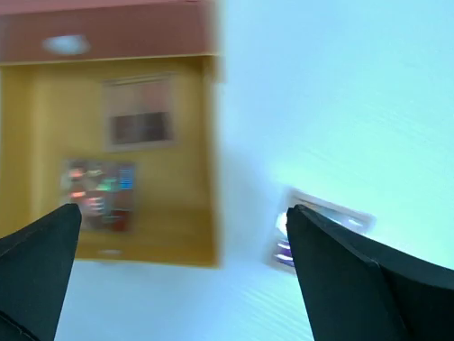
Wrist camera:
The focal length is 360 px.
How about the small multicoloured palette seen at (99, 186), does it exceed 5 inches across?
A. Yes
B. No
B. No
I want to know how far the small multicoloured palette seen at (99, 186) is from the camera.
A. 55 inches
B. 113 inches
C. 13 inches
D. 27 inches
C. 13 inches
